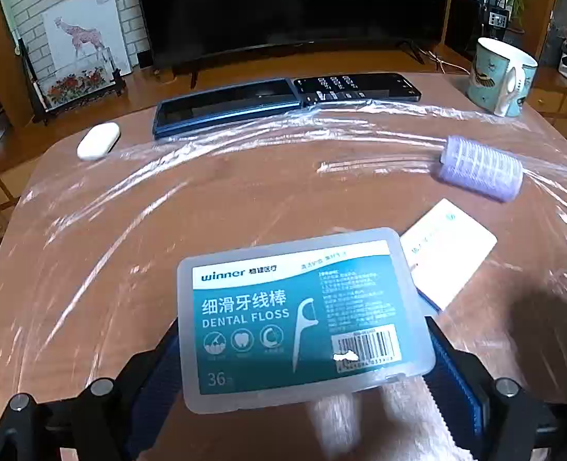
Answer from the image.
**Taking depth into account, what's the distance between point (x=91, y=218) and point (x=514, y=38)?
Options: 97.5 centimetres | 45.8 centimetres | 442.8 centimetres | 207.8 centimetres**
207.8 centimetres

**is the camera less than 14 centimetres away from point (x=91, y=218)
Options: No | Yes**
No

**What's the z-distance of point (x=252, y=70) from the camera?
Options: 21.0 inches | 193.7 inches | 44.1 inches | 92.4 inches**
44.1 inches

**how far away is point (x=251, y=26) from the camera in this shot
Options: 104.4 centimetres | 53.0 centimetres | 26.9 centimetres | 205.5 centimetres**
104.4 centimetres

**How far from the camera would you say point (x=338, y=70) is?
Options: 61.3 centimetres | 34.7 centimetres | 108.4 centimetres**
108.4 centimetres

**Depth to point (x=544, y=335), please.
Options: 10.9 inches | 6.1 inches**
6.1 inches

